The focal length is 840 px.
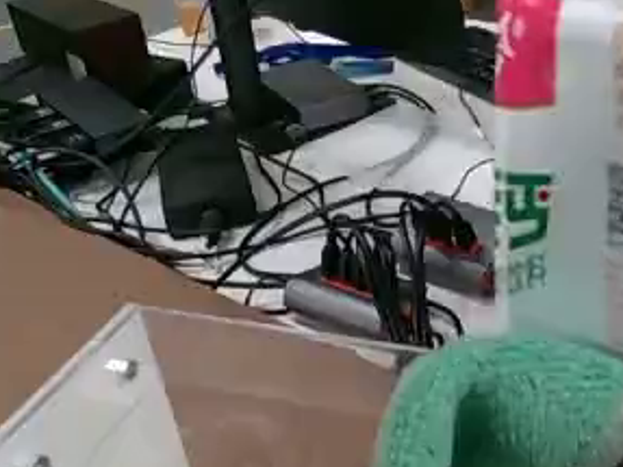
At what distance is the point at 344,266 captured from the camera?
63.9cm

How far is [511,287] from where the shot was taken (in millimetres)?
155

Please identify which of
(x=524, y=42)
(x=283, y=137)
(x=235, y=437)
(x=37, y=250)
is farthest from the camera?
(x=283, y=137)

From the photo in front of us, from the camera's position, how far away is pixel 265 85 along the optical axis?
0.98 m

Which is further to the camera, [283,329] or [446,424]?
[283,329]

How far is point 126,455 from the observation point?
0.30m

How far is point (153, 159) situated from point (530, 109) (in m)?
0.79

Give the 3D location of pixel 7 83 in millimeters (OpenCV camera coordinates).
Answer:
(-347, -175, 1052)

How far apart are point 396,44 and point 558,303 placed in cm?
72.9

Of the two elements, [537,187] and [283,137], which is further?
[283,137]

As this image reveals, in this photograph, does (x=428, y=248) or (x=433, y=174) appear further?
(x=433, y=174)

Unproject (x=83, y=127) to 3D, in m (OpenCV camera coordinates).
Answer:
(-0.224, -0.108, 0.898)

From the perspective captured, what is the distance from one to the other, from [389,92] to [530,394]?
0.87 meters

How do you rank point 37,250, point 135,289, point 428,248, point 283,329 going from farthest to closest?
1. point 37,250
2. point 135,289
3. point 428,248
4. point 283,329

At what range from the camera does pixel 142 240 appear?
78.5cm

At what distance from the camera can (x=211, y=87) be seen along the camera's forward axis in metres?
1.09

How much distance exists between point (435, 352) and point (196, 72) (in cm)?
101.7

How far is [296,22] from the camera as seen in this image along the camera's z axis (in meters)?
0.97

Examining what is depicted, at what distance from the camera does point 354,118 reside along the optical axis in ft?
3.12

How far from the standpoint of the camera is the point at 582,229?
0.453 feet

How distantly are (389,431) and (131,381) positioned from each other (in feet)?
0.56

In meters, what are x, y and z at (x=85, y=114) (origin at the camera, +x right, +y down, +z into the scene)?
(-0.227, -0.124, 0.919)

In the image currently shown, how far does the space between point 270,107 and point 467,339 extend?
0.83 m
